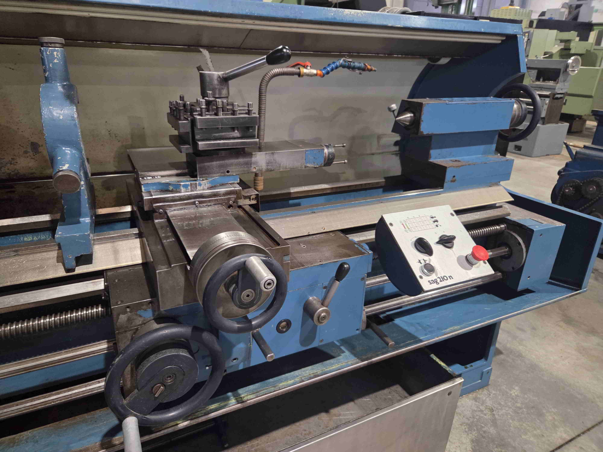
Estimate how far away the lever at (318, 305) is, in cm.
88.7
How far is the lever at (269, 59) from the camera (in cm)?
92.1
